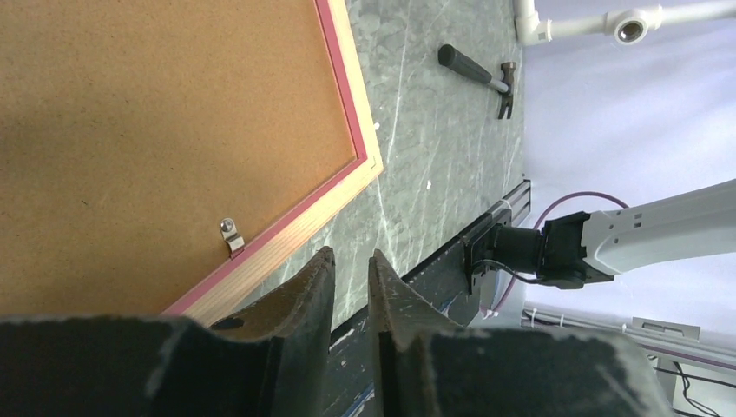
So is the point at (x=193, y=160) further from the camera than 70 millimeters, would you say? Yes.
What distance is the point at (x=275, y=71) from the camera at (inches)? 7.4 inches.
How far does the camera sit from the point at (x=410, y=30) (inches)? 12.4 inches.
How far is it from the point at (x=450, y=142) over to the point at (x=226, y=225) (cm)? 29.6 centimeters.
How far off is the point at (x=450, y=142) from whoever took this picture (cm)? 40.9 centimeters.
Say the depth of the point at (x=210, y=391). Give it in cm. 4.5 centimeters.
